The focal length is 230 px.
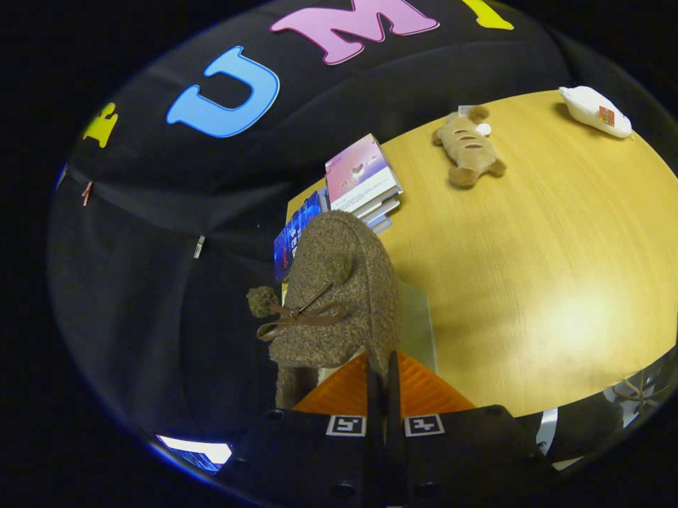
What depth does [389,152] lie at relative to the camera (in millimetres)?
608

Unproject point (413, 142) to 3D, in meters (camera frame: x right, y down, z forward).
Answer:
(0.192, -0.367, 0.560)

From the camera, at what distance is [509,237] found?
12.39 inches

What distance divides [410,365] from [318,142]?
760 mm

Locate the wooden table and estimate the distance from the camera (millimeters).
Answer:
[563, 268], 229 millimeters

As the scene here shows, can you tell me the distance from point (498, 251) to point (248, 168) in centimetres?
83.5

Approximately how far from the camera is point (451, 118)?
0.42m

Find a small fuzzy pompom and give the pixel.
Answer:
(260,300)

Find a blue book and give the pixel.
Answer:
[295,236]

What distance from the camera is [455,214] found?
1.325 feet

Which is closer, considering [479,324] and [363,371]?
[363,371]

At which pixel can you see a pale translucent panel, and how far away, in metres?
(417, 324), 0.324 metres

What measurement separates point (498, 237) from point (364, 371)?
0.36 m

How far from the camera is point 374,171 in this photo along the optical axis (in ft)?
1.51

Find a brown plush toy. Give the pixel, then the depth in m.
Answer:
(468, 144), 0.360 m

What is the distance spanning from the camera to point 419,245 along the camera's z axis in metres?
0.44

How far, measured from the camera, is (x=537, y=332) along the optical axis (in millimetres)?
233

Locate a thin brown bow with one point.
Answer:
(298, 317)

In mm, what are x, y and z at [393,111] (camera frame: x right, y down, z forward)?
(133, -497, 559)

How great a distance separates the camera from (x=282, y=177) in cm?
82.5

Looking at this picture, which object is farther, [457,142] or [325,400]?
[457,142]

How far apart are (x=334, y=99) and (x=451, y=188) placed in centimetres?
45.1

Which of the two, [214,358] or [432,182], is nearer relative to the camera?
[432,182]
